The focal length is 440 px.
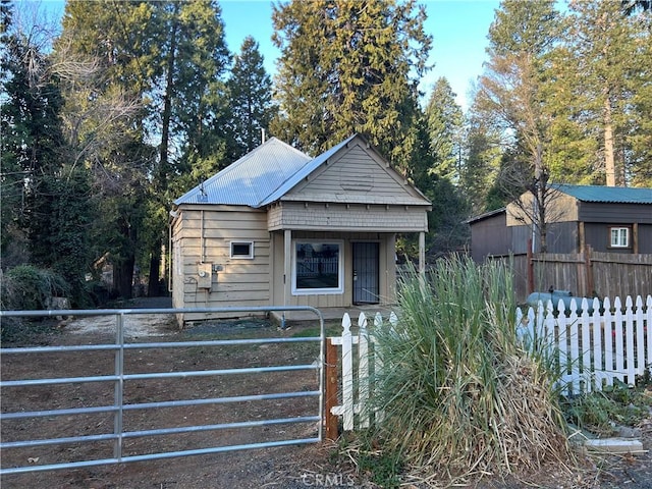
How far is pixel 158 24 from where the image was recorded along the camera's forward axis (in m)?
24.3

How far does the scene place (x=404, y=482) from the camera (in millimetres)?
2867

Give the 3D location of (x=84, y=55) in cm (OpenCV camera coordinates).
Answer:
(-1060, -828, 1938)

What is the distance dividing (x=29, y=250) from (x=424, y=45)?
20.9 meters

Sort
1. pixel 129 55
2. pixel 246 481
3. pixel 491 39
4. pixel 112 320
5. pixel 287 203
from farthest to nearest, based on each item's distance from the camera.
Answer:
pixel 491 39 > pixel 129 55 > pixel 112 320 > pixel 287 203 > pixel 246 481

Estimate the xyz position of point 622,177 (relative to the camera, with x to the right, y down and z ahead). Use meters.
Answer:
(18.31, -4.12, 27.27)

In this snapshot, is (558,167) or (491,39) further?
(491,39)

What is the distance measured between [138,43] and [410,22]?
14514mm

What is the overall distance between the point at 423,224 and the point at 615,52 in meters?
20.2

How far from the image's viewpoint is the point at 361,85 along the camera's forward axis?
2292cm

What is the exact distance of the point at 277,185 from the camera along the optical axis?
498 inches

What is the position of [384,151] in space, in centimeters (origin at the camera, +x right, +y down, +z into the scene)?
(303, -482, 2286)

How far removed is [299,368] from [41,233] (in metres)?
14.5

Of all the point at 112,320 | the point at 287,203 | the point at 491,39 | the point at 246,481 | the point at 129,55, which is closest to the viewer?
the point at 246,481

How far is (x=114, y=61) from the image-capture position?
23.1 meters

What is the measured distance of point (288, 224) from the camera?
10516 millimetres

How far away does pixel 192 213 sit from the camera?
1116cm

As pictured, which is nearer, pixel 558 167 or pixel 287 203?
pixel 287 203

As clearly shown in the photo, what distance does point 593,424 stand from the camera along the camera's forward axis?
367cm

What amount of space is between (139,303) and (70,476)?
1827cm

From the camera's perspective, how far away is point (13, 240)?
557 inches

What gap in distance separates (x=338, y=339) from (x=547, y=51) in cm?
3420
